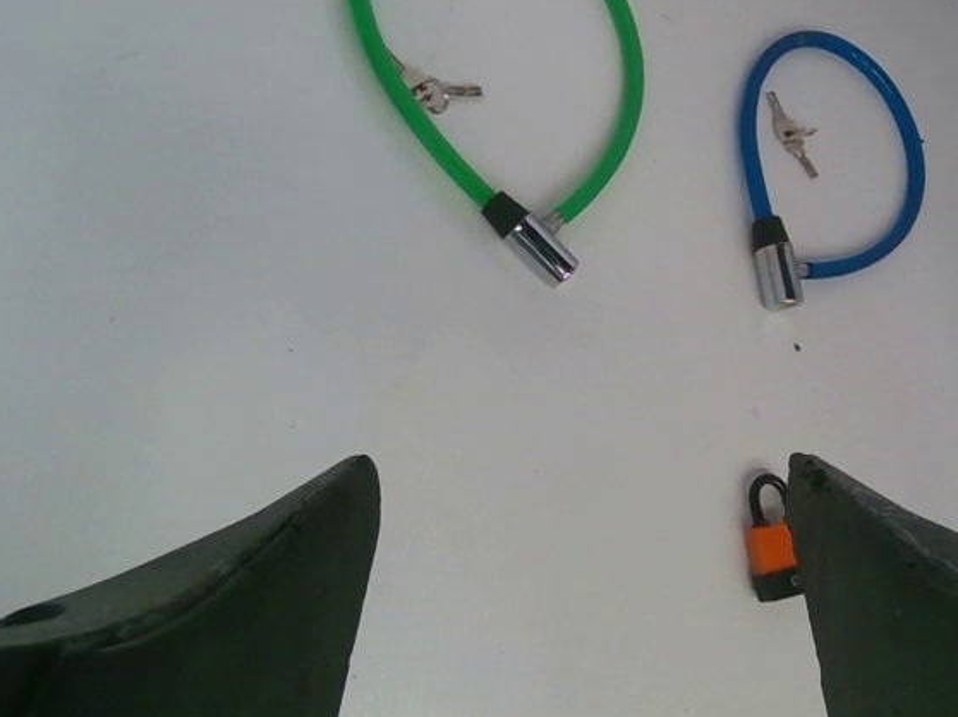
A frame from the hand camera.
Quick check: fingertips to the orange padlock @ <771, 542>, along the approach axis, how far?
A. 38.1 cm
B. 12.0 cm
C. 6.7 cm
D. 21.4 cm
B

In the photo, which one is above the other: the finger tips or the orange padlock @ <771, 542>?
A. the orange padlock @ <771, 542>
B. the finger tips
B

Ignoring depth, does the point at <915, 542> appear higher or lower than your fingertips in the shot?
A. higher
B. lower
B

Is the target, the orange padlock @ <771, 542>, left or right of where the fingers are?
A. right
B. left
A

